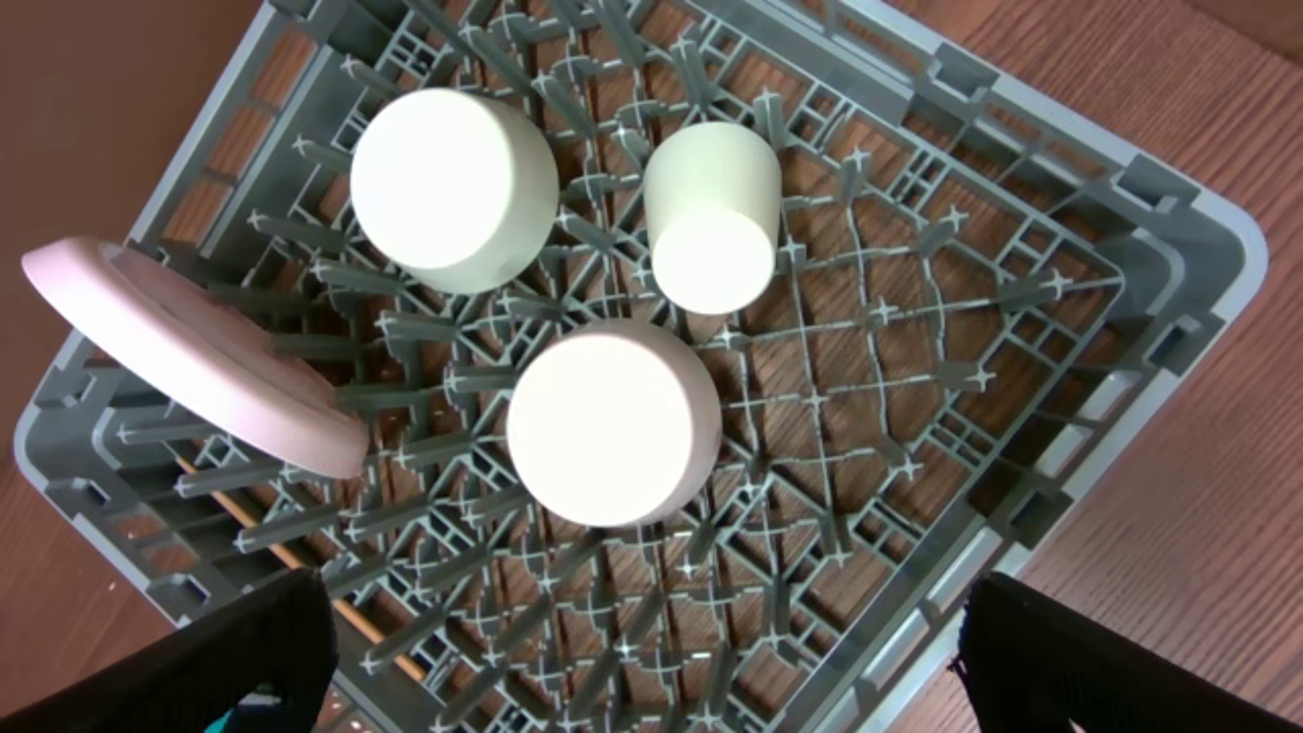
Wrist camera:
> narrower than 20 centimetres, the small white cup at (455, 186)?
yes
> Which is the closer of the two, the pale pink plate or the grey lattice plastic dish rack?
the pale pink plate
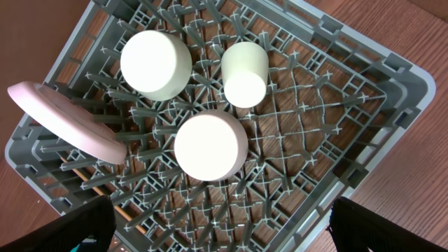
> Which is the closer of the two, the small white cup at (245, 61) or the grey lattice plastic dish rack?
the small white cup
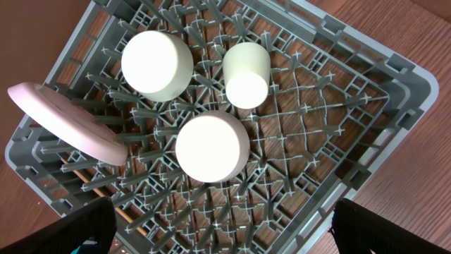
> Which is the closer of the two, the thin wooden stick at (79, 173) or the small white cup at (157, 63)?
the small white cup
